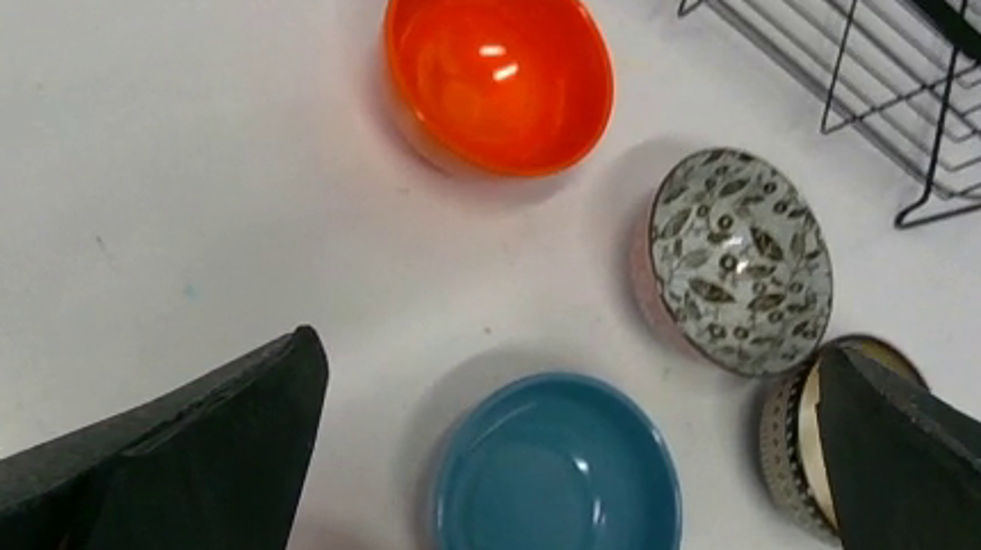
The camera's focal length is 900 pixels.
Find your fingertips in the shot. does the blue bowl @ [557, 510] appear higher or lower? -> Lower.
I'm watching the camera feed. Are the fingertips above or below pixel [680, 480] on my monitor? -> Above.
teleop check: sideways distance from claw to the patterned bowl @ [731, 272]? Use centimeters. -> 7.3 cm right.
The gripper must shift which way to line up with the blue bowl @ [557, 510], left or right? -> Left.
